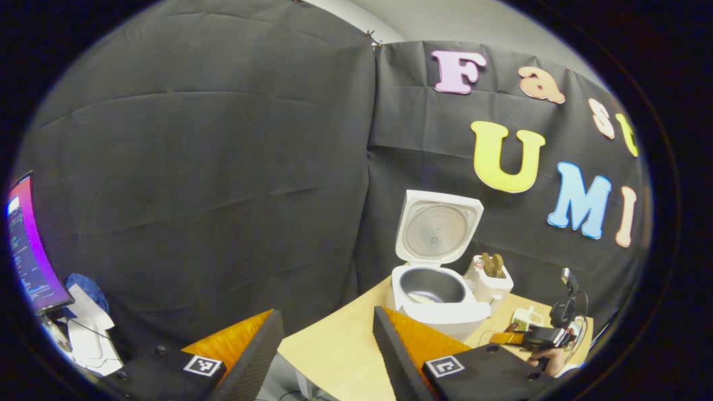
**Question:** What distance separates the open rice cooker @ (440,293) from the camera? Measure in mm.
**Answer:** 651 mm

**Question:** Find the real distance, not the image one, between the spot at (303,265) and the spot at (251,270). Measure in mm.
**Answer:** 268 mm

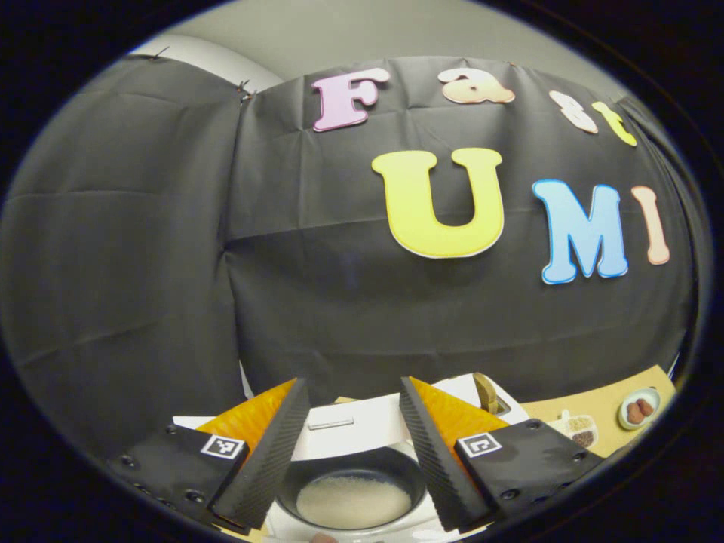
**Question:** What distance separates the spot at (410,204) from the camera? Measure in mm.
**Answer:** 583 mm

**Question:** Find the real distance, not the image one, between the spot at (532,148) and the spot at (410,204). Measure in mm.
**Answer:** 441 mm

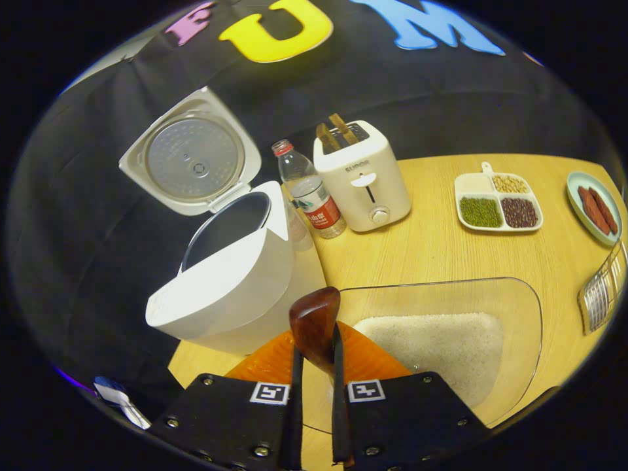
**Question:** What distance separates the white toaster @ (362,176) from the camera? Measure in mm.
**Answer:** 288 mm

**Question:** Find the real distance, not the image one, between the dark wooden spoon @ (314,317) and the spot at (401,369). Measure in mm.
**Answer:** 55 mm

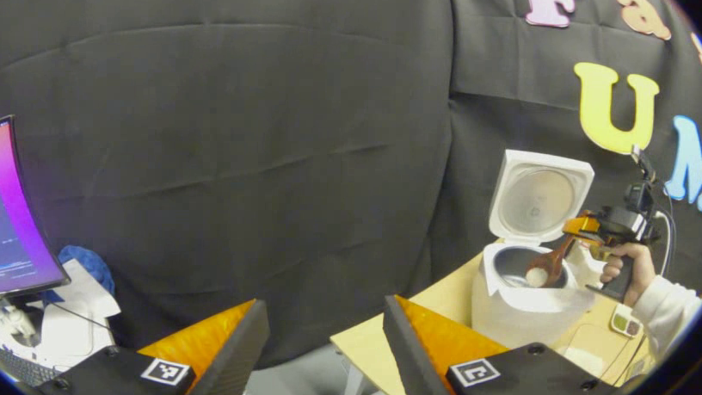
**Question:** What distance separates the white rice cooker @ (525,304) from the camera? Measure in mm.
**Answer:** 417 mm

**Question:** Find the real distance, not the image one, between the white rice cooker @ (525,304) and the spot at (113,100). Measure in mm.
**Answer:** 980 mm

